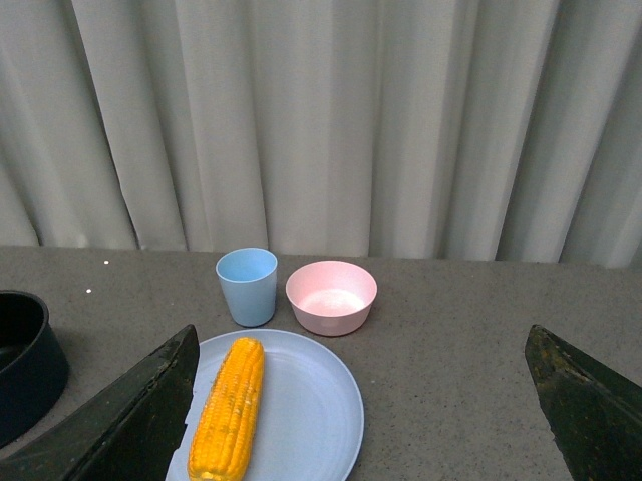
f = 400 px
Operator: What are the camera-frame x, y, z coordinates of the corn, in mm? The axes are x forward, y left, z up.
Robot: (330, 83, -165)
